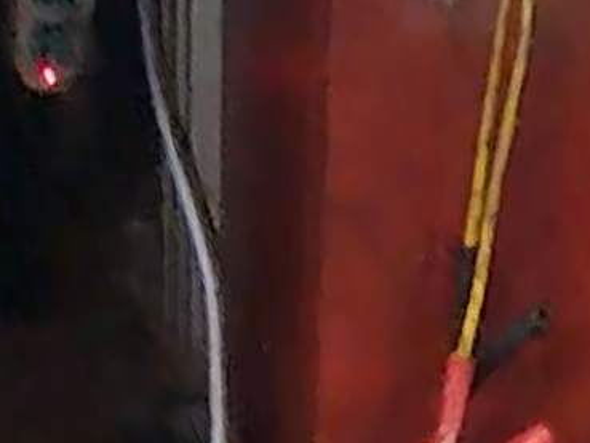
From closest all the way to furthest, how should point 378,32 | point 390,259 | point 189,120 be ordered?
point 378,32 → point 390,259 → point 189,120

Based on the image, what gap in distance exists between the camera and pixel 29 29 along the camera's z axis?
101.8 centimetres

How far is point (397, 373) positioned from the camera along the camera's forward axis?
69.4 centimetres

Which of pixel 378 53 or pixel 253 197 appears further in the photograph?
pixel 253 197

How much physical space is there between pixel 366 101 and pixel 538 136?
3.65 inches

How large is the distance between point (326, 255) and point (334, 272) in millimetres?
11

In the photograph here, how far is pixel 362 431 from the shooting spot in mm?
698

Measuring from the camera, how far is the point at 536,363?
697 millimetres

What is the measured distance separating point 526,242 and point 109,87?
0.498m

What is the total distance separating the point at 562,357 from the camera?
0.704 m

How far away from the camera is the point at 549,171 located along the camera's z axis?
0.636 meters

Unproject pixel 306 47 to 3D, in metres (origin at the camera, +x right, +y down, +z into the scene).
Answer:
(0.007, -0.111, 0.776)

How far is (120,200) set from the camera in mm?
1278

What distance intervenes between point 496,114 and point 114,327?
0.745m

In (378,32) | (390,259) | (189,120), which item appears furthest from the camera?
(189,120)

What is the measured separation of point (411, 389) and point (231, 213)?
0.765 feet

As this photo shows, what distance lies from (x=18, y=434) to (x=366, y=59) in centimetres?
73.4

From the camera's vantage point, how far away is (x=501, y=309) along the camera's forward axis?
0.656 m

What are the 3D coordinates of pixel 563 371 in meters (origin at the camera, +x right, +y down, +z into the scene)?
(0.157, 0.088, 0.708)

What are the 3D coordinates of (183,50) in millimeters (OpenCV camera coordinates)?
(-74, -114, 813)

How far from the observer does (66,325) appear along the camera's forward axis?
1.234m

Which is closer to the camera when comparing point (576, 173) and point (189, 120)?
point (576, 173)
